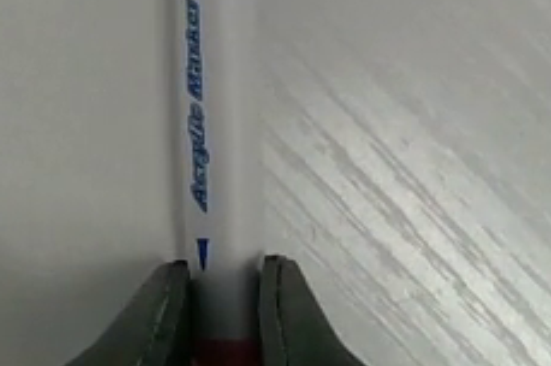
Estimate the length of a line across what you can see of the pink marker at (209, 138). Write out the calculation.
Real span ~ 1.3 cm
Opposite edges: (178, 139), (260, 137)
Span in pixels = sqrt((260 - 178)**2 + (139 - 137)**2) = 82 px
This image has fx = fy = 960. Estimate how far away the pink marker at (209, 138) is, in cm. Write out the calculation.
Distance from the camera = focal length * real span / span in pixels = 960 * 1.3 / 82 = 15.2 cm
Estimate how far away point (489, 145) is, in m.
0.166
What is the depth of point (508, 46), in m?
0.167
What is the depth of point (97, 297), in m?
0.152
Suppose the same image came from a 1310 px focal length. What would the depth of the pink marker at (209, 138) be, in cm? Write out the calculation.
Distance from the camera = focal length * real span / span in pixels = 1310 * 1.3 / 82 = 20.8 cm
